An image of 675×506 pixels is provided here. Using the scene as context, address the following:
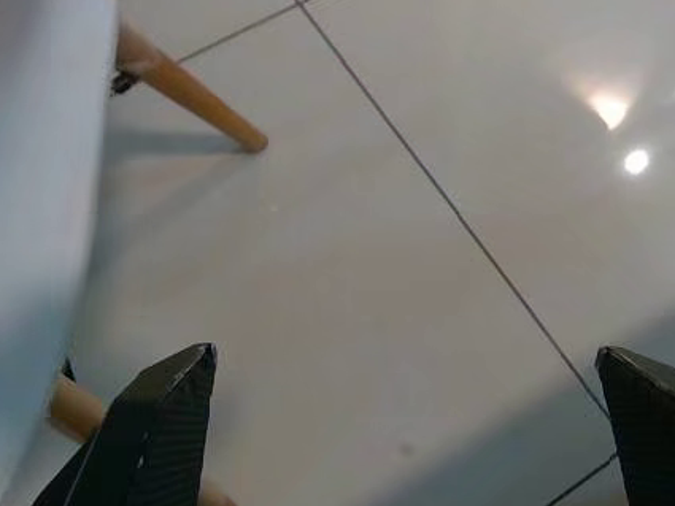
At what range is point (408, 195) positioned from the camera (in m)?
0.706

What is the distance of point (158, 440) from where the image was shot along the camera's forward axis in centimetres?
8.3

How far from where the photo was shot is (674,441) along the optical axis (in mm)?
84

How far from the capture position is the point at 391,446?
0.594 m

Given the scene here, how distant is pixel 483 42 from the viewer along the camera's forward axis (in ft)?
2.571

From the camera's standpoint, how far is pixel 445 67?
2.531ft

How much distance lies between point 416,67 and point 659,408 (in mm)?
727

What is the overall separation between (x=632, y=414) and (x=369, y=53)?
28.83 inches

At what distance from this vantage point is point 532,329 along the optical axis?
631mm

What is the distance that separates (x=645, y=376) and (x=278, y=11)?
77.4 centimetres

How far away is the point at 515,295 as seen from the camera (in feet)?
2.123

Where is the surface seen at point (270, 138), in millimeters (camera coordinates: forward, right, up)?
(724, -74, 127)

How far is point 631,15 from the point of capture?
31.17 inches

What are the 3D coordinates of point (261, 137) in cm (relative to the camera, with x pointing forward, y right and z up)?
(70.3, -8.2, 12.5)

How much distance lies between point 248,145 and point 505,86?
312mm

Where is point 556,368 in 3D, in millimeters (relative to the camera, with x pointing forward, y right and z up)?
(614, 213, -113)
